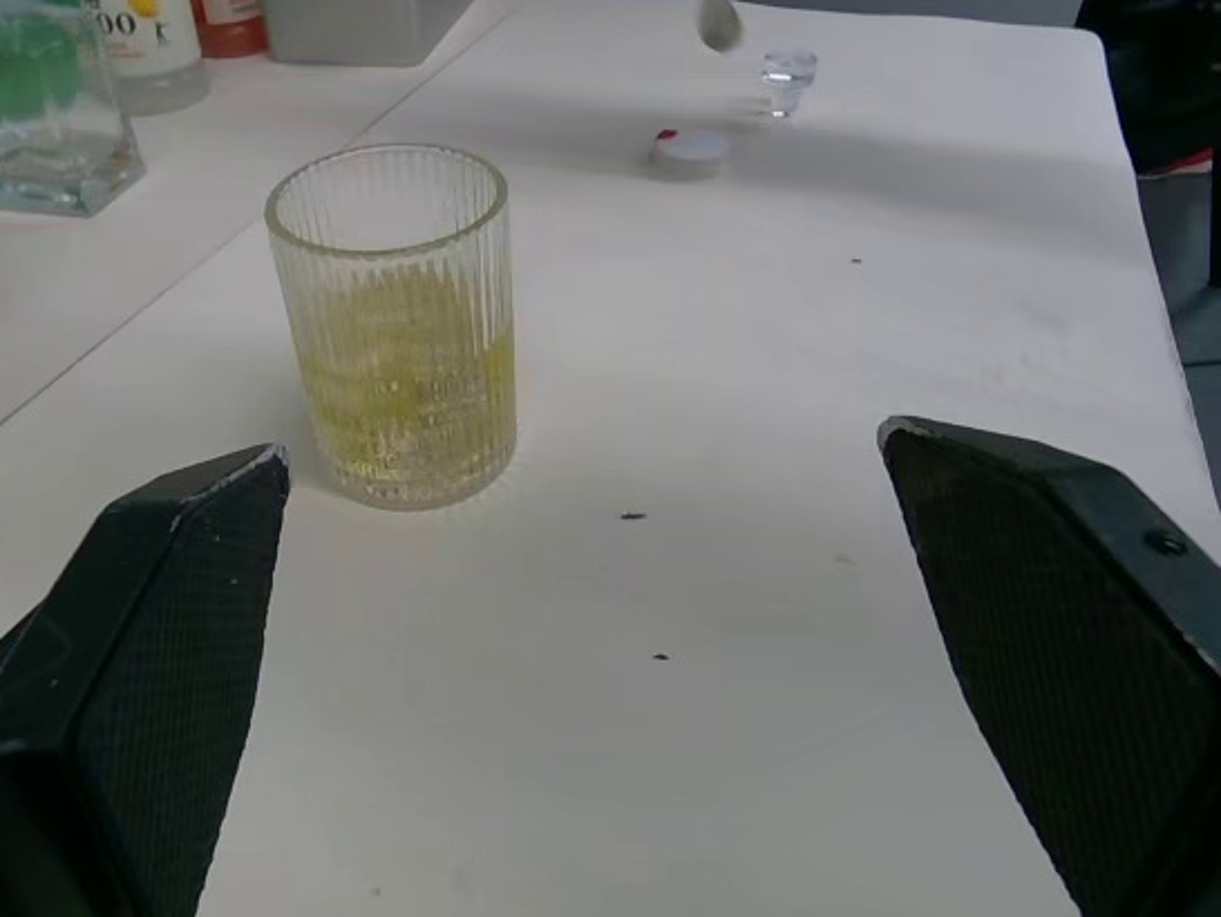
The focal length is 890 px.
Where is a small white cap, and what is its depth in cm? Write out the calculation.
Location: (687, 155)
Edges: (651, 154), (727, 154)
Span in the image = 727 - 651 = 76 px
Physical span ≈ 3.8 cm
Depth = focal length × physical span / span in the image = 890 × 3.8 / 76 = 44.5 cm
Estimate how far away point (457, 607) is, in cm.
24.7
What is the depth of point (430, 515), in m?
0.274
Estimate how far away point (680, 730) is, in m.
0.214
